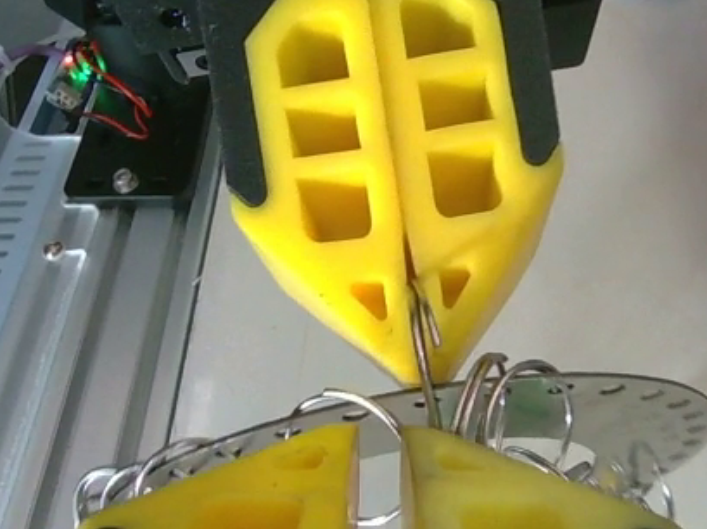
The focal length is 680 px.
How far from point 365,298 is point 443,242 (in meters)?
0.014

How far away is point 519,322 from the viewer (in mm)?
316

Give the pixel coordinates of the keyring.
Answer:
[569,417]

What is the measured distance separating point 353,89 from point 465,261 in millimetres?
30

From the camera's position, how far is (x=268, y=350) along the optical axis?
0.318m

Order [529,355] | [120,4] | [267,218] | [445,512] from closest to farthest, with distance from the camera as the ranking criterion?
1. [445,512]
2. [267,218]
3. [120,4]
4. [529,355]

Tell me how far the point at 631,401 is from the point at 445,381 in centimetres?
5.5

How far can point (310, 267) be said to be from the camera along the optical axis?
10.1 cm

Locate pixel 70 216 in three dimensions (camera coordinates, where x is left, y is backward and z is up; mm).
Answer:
(152, -367, 26)

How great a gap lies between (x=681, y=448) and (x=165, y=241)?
26.8cm

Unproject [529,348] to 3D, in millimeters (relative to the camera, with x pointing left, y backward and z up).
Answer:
(-80, -309, -38)

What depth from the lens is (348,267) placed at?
0.100 m

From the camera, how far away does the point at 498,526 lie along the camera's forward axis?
0.072m

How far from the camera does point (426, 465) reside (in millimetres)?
79

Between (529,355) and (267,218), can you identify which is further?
(529,355)

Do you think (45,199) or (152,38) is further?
(45,199)

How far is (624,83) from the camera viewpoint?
393 millimetres

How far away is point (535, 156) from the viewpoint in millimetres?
98
